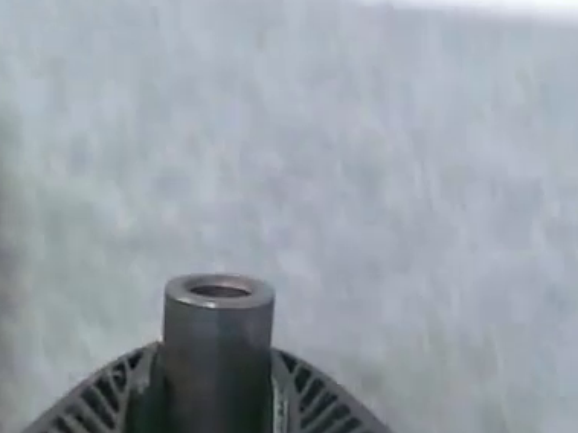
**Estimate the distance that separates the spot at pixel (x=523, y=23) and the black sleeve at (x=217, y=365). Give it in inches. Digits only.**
16.3

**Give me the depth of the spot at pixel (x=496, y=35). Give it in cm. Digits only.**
45.1

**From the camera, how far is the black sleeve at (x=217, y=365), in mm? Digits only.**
116

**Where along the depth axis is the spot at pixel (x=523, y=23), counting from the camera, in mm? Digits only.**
463

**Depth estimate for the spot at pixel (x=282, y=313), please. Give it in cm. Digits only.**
28.5

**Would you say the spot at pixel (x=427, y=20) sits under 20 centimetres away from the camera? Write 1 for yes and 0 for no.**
0

